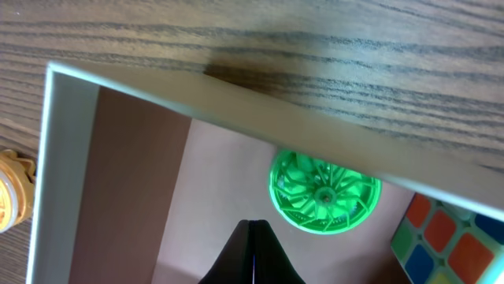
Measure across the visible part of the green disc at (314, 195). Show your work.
Real size ≈ 4.9 cm
Edge pixels: (269, 181), (369, 213)
Apparent size = √((369 − 269)² + (213 − 181)²) = 105 px
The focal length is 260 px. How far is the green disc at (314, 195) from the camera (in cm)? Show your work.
Depth = focal length × real size ÷ apparent size = 260 × 4.9 ÷ 105 = 12.1 cm
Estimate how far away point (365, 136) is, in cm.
10.4
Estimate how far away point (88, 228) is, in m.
0.082
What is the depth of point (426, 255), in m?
0.112
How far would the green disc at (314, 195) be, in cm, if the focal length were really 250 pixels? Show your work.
Depth = focal length × real size ÷ apparent size = 250 × 4.9 ÷ 105 = 11.7 cm
